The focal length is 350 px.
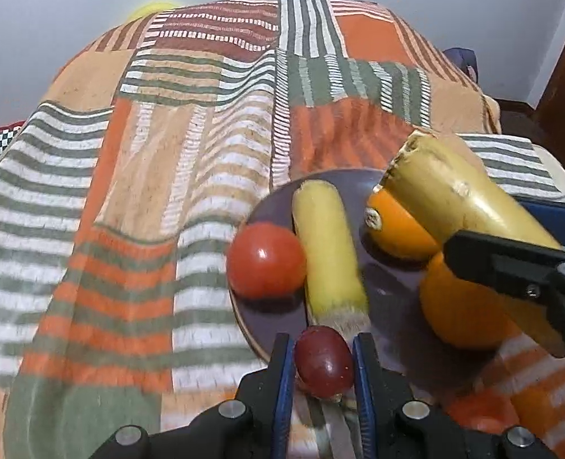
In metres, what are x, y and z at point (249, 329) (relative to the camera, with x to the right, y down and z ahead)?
(-0.019, 0.055, 0.187)

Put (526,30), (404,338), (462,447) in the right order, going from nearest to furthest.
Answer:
(462,447) → (404,338) → (526,30)

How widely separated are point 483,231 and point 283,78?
34.2 cm

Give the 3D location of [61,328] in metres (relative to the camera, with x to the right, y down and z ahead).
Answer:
(-0.136, 0.055, 0.171)

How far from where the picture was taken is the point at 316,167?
300mm

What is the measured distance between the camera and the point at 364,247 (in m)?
0.242

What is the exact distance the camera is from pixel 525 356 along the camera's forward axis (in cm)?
17.5

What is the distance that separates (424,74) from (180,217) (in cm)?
39.1

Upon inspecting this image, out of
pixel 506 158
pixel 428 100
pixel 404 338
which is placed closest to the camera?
pixel 404 338

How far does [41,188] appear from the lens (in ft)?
0.847

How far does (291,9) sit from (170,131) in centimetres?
36.6

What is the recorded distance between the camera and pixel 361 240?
0.245 meters

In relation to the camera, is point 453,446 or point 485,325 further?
point 485,325

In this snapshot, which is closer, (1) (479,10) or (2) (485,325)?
(2) (485,325)

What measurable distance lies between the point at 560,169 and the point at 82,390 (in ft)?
1.849

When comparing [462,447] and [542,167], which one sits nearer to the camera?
[462,447]

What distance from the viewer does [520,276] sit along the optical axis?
84 mm

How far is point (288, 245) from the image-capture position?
19.1 cm

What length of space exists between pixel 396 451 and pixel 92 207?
289 millimetres

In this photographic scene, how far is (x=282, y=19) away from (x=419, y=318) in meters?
0.511

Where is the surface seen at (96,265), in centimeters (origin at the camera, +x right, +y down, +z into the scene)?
(-12.8, 2.2, 21.0)

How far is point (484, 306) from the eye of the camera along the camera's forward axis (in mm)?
154

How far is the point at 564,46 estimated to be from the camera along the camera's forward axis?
1.299m
